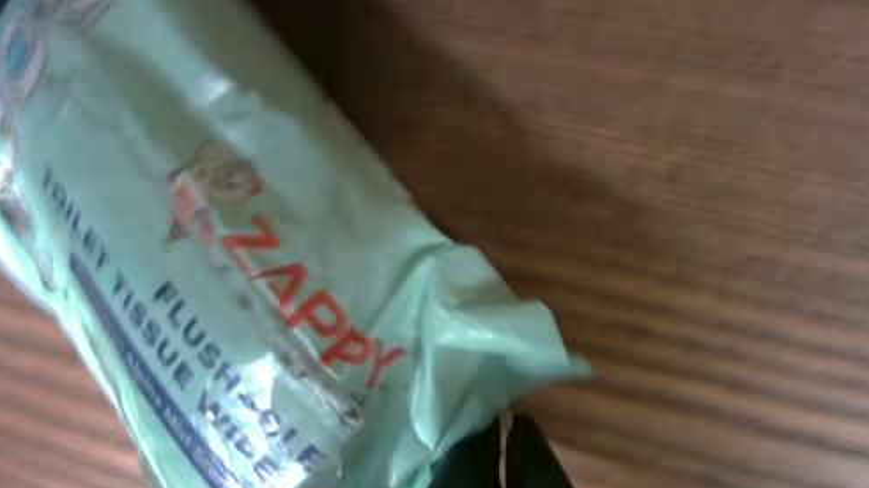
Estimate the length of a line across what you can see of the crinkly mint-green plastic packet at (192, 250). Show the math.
Real size ≈ 5.3 cm
Opposite edges: (82, 354), (337, 114)
Apparent size = √((337 - 82)² + (354 - 114)²) = 350 px
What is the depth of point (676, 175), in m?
0.09
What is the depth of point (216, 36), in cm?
8.4
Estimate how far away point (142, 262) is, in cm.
7.9
